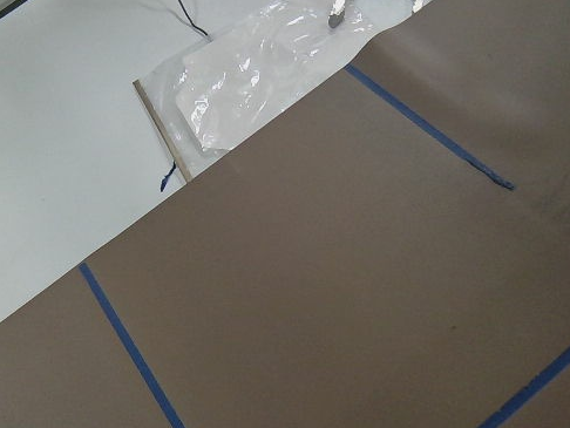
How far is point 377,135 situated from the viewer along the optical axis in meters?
0.63

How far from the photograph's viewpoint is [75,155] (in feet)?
2.78

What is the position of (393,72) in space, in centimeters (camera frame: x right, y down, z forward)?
(13.0, -17.0, 66.9)

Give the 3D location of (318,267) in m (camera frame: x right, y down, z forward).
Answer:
(0.034, 0.056, 0.565)

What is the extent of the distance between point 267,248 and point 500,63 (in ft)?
1.13

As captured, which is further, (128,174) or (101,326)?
(128,174)

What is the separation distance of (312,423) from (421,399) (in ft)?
0.33

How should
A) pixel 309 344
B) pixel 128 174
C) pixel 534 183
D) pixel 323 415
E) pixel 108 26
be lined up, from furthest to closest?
pixel 108 26 > pixel 128 174 > pixel 534 183 > pixel 309 344 > pixel 323 415

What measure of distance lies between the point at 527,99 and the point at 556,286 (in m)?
0.22

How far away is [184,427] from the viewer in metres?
0.51

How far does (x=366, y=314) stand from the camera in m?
0.53

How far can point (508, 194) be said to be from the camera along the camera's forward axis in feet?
1.85

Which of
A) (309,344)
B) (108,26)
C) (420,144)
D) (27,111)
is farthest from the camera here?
(108,26)

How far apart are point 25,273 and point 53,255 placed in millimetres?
47

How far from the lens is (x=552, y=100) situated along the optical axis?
0.61 m

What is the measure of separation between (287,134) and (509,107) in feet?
0.81

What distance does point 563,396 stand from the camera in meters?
0.47

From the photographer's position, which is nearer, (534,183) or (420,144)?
(534,183)

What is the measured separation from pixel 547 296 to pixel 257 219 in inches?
11.65

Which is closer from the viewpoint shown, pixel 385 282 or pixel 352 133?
pixel 385 282

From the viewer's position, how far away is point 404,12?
2.815 feet

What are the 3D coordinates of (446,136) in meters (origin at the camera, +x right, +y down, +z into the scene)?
(0.177, -0.085, 0.612)

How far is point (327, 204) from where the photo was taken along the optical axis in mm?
599
